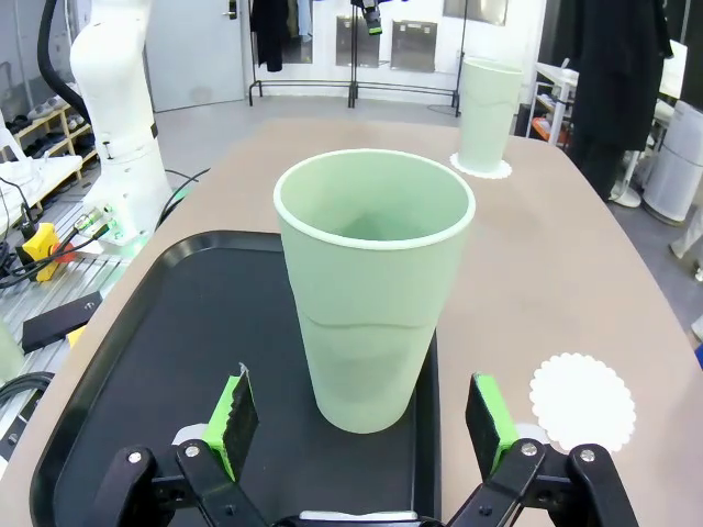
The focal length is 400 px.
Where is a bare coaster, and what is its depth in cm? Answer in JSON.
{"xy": [582, 401], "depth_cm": 26.1}
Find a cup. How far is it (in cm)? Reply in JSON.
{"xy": [375, 296], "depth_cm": 15.1}
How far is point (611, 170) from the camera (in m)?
1.743
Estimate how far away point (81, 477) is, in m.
0.195
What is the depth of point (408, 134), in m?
0.666
